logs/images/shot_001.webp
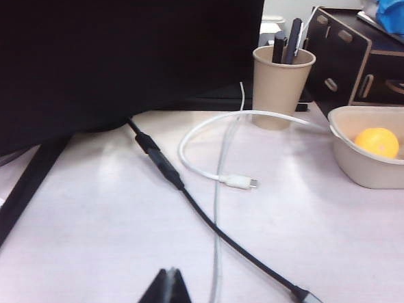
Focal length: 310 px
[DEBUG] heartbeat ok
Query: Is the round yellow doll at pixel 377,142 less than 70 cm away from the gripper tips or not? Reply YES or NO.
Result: YES
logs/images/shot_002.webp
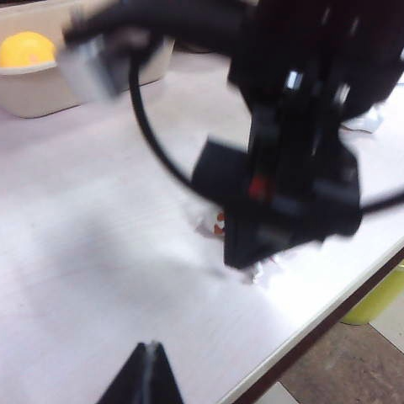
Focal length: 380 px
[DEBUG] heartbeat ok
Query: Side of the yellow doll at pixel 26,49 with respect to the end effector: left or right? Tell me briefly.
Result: Going by the photo, left.
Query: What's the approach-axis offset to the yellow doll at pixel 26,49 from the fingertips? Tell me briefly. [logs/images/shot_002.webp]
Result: Something like 25.3 cm.
